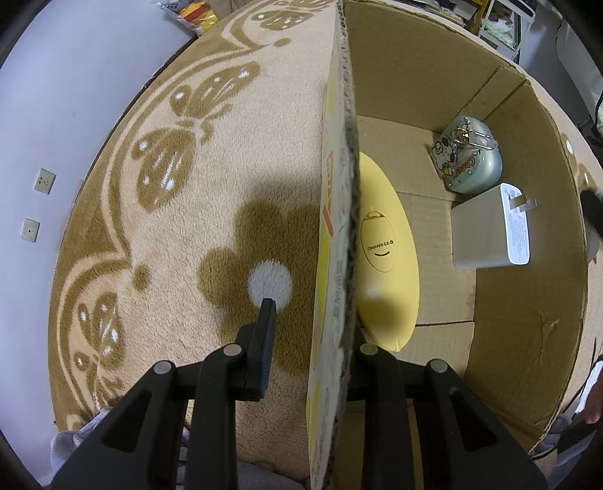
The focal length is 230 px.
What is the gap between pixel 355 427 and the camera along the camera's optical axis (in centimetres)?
13.3

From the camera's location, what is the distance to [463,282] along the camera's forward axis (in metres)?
0.151

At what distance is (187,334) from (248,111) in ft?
0.668

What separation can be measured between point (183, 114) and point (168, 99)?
5.3 centimetres

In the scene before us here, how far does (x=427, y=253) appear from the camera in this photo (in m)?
0.155

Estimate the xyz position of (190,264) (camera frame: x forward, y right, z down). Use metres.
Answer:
(0.168, -0.085, 0.015)

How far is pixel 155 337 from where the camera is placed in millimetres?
159

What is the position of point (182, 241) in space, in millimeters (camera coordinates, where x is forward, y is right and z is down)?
(172, -94, -4)

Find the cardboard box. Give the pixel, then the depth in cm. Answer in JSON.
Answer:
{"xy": [349, 189], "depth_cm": 4.7}

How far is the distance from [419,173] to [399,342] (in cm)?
12.9

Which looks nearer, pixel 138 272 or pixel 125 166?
pixel 138 272

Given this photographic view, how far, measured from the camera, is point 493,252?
0.359 feet

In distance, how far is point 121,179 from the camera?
20.0 cm

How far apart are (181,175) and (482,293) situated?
0.282 metres

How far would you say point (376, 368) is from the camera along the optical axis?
6.6cm

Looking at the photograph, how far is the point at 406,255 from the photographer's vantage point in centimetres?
14.7

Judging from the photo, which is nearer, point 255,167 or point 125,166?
point 255,167

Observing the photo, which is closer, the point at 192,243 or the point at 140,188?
the point at 192,243
